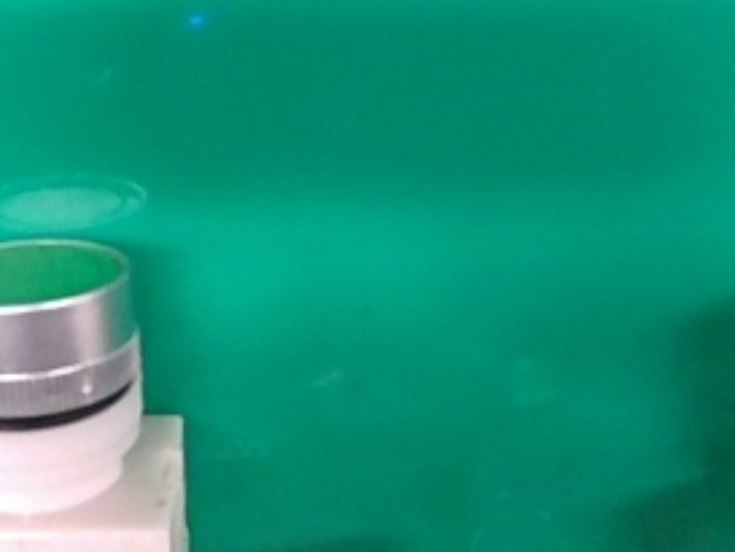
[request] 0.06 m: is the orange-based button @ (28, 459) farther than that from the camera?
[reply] yes
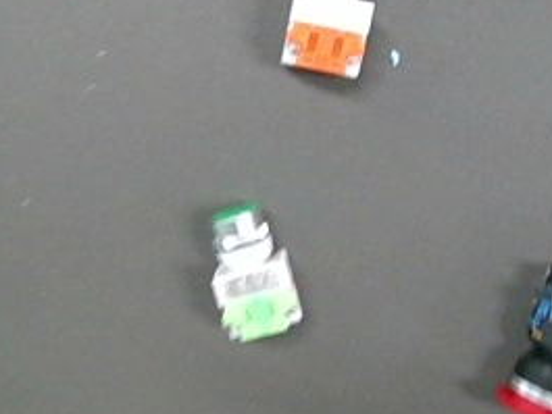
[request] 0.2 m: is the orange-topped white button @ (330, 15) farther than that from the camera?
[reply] yes
